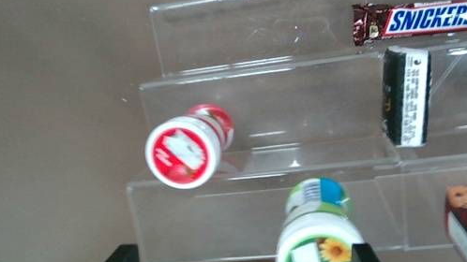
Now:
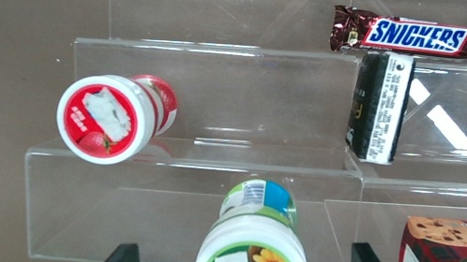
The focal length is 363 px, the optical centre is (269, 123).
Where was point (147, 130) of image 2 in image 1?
[217, 155]
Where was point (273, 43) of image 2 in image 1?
[302, 48]
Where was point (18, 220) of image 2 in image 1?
[120, 236]
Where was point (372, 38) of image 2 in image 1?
[392, 29]
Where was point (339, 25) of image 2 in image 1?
[359, 22]
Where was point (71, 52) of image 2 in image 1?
[137, 95]
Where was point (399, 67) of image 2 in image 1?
[416, 62]
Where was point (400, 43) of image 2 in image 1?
[419, 27]
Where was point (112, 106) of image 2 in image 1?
[186, 143]
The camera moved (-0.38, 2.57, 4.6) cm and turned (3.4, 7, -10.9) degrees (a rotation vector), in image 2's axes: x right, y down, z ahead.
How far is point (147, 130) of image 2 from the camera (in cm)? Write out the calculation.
In image 1: (217, 155)
Lens distortion: small
Without the rotation = (217, 155) rotated by (-3.4, -7, 10.9) degrees = (163, 163)
Disparity in y = 163 - 130 = 33 px
Pixels from centre = 163 - 123 = 40 px
Depth = (focal length * move down - pixels from centre * move ahead) / disparity = (363 * 2.57 - 40 * 4.6) / 33 = (932.91 - 184) / 33 = 748.91 / 33 = 22.7 cm
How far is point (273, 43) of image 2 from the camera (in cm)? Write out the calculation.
In image 1: (302, 48)
Lens distortion: small
Without the rotation = (302, 48) rotated by (-3.4, -7, 10.9) degrees = (269, 74)
Disparity in y = 74 - 43 = 31 px
Pixels from centre = 74 - 123 = -49 px
Depth = (focal length * move down - pixels from centre * move ahead) / disparity = (363 * 2.57 - (-49) * 4.6) / 31 = (932.91 - (-225.4)) / 31 = 1158.31 / 31 = 37.4 cm
